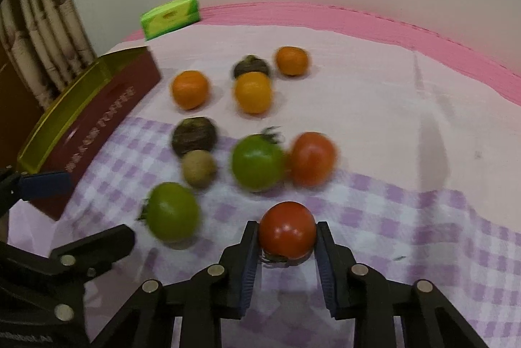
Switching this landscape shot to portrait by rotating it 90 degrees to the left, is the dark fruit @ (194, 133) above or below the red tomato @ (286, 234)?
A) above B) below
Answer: B
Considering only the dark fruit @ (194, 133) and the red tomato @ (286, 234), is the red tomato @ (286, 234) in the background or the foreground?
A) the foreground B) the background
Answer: A
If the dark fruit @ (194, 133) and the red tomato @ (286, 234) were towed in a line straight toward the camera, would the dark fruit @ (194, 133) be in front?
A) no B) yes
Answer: A
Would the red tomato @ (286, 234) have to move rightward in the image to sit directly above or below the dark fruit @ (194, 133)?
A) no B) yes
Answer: A
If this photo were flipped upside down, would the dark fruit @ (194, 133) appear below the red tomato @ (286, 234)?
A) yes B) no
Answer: A
